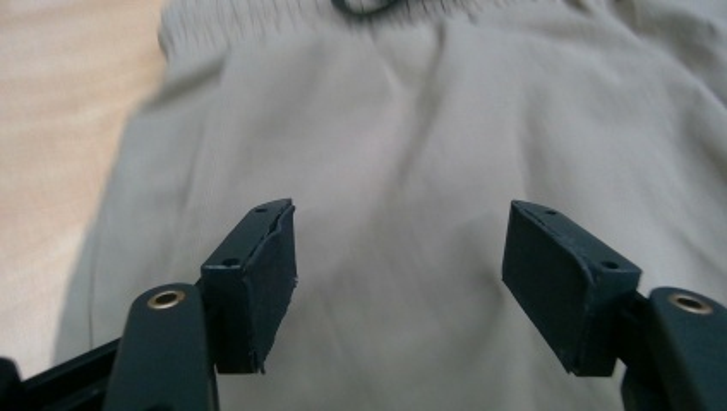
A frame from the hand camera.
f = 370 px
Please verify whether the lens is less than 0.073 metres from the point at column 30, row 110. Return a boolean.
false
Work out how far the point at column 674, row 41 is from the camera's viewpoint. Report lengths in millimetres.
It's 192 millimetres away.
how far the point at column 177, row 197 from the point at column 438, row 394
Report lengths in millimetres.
About 103 millimetres, straight-line.
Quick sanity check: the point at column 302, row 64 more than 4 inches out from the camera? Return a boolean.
true
